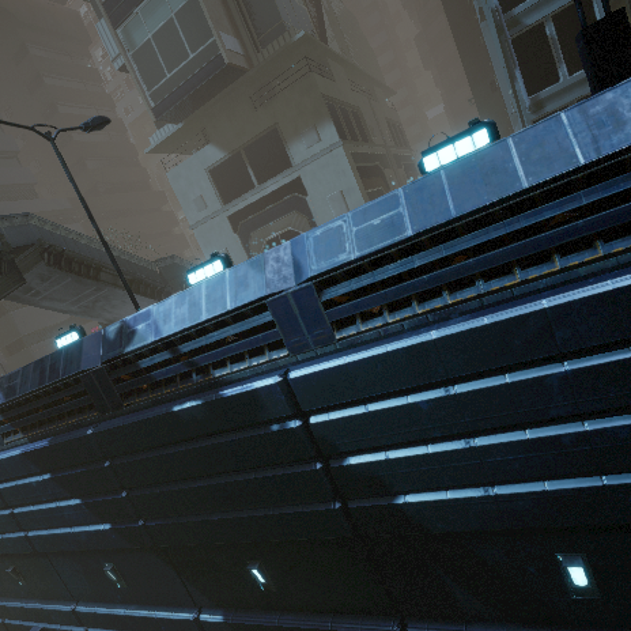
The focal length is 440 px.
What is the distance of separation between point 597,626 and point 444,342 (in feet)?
18.7

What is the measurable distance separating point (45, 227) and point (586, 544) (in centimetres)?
1893

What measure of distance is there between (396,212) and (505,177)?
5.18 ft

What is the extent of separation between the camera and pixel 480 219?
6.53m

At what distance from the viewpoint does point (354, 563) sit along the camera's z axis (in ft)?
29.3

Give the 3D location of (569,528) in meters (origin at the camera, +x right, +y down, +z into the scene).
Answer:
(4.03, 3.43, 7.06)

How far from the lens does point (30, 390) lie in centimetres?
1174

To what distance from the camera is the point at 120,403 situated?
10.4 m

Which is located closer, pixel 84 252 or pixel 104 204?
pixel 84 252

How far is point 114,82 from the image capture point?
6889 centimetres

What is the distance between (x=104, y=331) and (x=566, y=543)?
1072cm

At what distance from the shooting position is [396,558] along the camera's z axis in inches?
334

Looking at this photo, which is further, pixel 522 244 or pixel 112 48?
pixel 112 48

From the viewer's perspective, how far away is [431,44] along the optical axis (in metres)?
62.3

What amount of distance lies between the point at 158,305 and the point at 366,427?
5.44 metres

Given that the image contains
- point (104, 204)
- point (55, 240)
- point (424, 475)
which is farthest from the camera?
point (104, 204)

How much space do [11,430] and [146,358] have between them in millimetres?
6954

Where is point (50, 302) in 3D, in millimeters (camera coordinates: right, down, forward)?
(-12337, -565, 19515)

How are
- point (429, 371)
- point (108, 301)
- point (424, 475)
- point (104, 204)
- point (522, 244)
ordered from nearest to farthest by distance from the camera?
1. point (522, 244)
2. point (429, 371)
3. point (424, 475)
4. point (108, 301)
5. point (104, 204)

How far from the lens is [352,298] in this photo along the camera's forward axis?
762 cm

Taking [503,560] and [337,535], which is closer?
[503,560]

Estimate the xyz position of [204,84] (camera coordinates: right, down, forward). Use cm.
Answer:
(-624, -1270, 2456)

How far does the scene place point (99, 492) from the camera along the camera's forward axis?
454 inches
